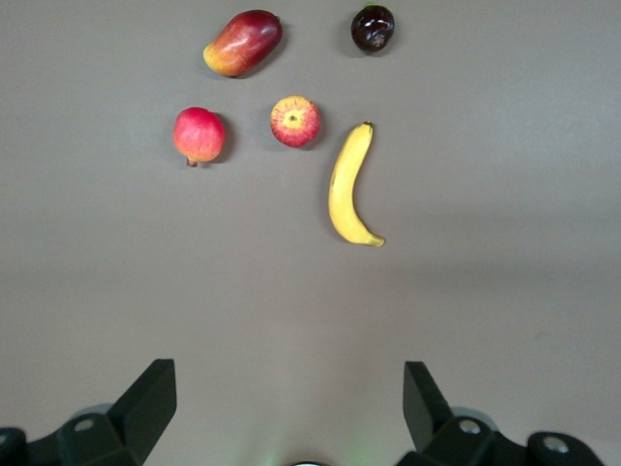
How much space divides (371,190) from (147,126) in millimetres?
376

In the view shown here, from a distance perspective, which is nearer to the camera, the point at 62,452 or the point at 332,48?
the point at 62,452

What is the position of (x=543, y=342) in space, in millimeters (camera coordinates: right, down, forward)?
(391, 183, 642)

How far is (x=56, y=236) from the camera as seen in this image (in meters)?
0.68

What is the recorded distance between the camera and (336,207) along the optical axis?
1.938ft

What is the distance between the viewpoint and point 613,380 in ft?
2.11

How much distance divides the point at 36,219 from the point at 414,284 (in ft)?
2.16

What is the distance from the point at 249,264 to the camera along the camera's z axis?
0.66m

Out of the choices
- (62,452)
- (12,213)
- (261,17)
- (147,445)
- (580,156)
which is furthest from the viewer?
(12,213)

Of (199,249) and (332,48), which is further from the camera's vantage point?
(199,249)

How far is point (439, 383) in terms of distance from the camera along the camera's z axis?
66.9 centimetres

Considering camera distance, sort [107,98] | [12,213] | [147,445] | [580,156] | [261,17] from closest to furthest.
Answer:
1. [147,445]
2. [261,17]
3. [580,156]
4. [107,98]
5. [12,213]

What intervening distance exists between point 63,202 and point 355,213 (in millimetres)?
497

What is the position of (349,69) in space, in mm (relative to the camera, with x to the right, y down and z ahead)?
(59, -249, 591)

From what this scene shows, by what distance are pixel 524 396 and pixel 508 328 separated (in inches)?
5.14

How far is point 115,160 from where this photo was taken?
0.64 m

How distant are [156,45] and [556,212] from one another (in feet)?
2.23

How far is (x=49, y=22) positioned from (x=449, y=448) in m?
0.78

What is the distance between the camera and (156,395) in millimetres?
134

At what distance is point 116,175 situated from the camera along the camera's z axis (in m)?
0.65

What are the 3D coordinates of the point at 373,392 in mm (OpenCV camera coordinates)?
(111, 281, 682)

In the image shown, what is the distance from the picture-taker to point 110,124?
2.079ft

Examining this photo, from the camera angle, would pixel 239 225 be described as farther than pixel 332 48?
Yes
